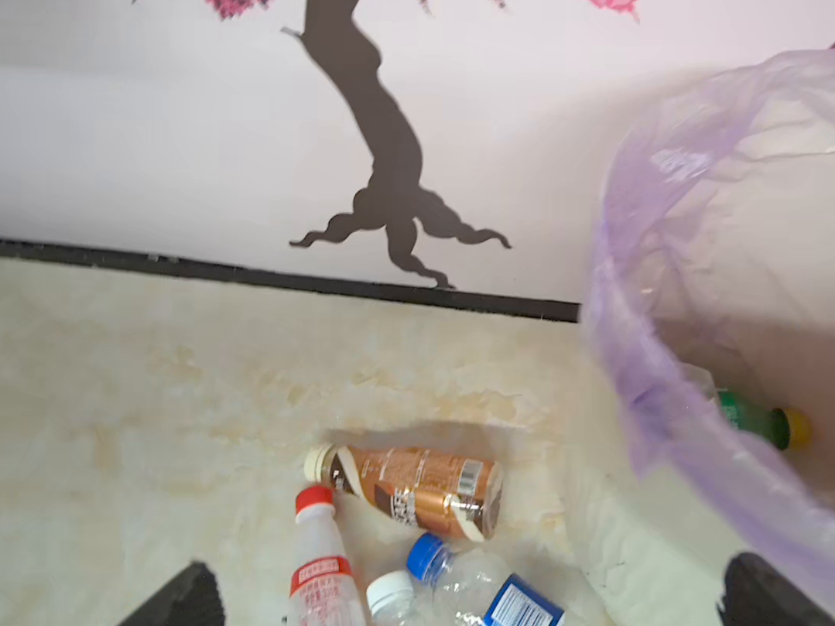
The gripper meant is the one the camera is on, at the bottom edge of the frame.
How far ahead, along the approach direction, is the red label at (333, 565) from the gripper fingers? Roughly 19.1 centimeters.
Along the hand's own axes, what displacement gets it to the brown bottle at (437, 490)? 2.1 centimeters to the left, 21.3 centimeters down and 22.2 centimeters forward.
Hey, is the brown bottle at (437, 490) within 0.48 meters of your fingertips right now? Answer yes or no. Yes
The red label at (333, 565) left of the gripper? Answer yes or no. Yes
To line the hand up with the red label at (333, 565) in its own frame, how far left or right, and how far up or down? 9.5 centimeters to the left and 24.9 centimeters down.
